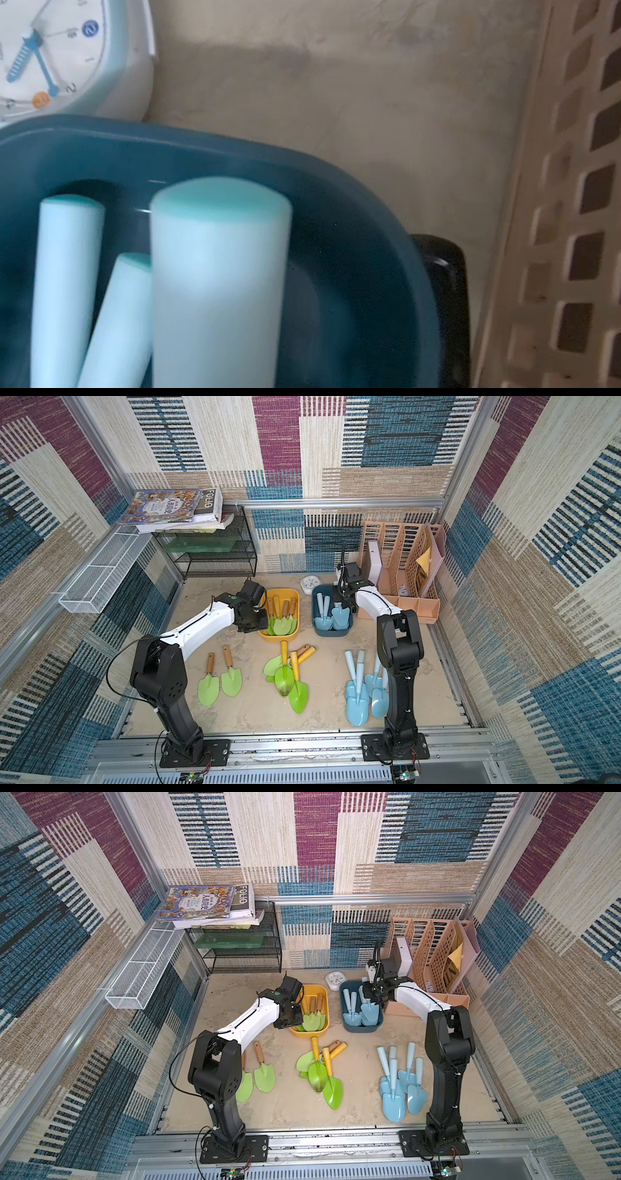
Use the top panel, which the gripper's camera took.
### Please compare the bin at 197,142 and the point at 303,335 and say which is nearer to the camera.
It looks like the bin at 197,142 is nearer.

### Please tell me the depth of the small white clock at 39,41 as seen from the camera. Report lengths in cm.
The camera is 16.5 cm from the small white clock at 39,41.

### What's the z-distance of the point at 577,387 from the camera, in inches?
About 5.4 in.

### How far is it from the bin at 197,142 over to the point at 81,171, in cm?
Looks like 6.0 cm.

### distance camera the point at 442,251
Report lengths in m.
Approximately 0.158 m.

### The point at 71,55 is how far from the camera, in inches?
Looks like 6.5 in.

